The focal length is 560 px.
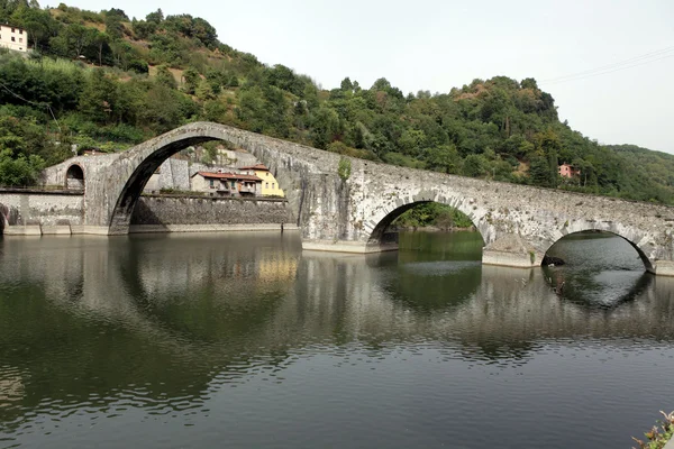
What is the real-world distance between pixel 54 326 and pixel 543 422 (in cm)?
1160

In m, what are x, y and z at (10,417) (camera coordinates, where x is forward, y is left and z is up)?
(8.75, 5.08, -3.00)

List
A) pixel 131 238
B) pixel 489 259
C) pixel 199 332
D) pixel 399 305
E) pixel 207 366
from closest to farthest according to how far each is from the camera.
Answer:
pixel 207 366
pixel 199 332
pixel 399 305
pixel 489 259
pixel 131 238

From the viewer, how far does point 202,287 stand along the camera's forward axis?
2022 cm

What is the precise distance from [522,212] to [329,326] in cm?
1477

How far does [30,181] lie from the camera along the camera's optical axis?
140 feet

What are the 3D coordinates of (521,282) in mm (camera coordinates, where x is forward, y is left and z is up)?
(22797, -7489, -2344)

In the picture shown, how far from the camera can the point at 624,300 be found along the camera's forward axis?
20031 mm

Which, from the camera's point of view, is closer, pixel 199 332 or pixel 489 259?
pixel 199 332

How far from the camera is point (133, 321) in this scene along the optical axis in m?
14.9

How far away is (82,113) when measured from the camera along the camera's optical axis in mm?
60500

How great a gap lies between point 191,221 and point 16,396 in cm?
3882

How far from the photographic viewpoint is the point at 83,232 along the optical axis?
42.2 m

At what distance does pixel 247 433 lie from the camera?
8422 millimetres

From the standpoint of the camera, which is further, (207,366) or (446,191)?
(446,191)

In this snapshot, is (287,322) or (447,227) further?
(447,227)

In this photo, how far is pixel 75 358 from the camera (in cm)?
1156

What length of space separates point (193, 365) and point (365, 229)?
19957 mm

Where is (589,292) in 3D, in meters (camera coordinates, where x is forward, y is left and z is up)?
(21.55, -9.66, -2.60)

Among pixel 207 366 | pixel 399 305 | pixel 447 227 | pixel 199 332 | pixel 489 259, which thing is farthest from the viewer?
pixel 447 227

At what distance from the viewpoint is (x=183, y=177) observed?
187 feet

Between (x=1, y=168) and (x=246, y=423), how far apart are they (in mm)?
38460

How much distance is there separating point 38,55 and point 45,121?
72.8 feet
